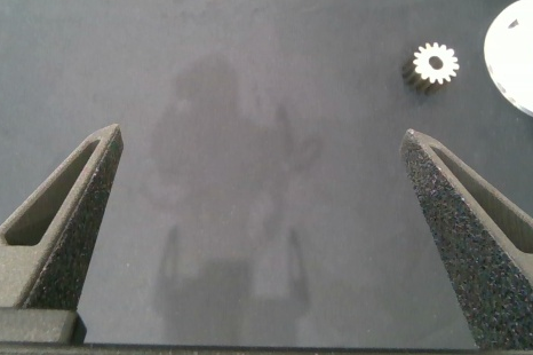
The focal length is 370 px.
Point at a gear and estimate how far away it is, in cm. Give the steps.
Pixel: (430, 69)
Endpoints: (414, 55), (449, 81)
Size in the image = √((449 - 414)² + (81 - 55)²) = 44 px
True size ≈ 3.9 cm
Depth = focal length × true size / size in the image = 370 × 3.9 / 44 = 32.8 cm
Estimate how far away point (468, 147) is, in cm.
35.1
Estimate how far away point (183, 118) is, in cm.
35.0
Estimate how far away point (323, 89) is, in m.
0.361
